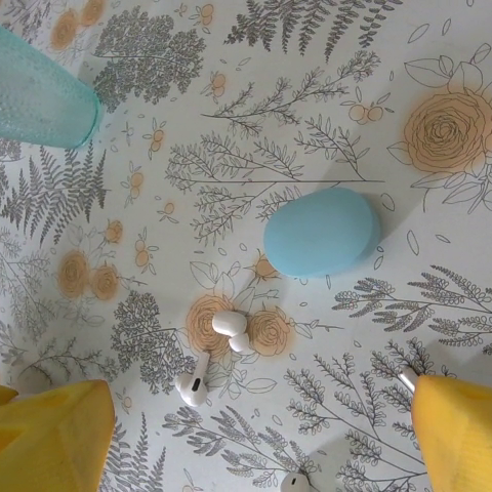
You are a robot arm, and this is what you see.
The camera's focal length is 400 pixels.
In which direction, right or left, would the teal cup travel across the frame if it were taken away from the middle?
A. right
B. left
B
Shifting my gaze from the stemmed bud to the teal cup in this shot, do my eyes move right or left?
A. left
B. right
A
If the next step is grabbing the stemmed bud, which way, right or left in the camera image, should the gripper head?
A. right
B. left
B
